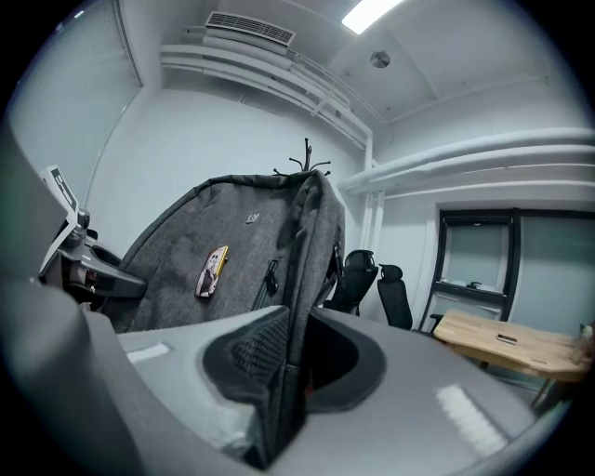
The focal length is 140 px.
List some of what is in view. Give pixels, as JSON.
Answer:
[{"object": "fabric", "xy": [289, 372]}]

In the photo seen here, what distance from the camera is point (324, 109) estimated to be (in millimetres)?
1401

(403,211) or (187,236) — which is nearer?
(187,236)

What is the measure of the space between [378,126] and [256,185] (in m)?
2.595

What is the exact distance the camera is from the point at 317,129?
1.776 metres

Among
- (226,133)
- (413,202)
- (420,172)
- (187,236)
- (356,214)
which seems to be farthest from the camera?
(356,214)

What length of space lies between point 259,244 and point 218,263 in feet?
0.183

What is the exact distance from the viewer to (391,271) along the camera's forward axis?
1190 millimetres

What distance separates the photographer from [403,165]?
3.562 feet

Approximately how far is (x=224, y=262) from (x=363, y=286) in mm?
1270

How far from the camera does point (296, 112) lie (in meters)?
1.608

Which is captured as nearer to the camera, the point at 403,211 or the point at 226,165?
the point at 226,165

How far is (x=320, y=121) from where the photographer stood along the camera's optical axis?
70.75 inches

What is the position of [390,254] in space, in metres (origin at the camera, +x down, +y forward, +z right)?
(0.216, 1.620, 1.173)

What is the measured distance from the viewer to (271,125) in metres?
1.469

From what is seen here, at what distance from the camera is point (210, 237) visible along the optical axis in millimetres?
181

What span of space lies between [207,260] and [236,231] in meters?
0.056

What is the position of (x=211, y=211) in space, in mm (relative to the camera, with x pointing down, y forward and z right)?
(-41, 200, -137)
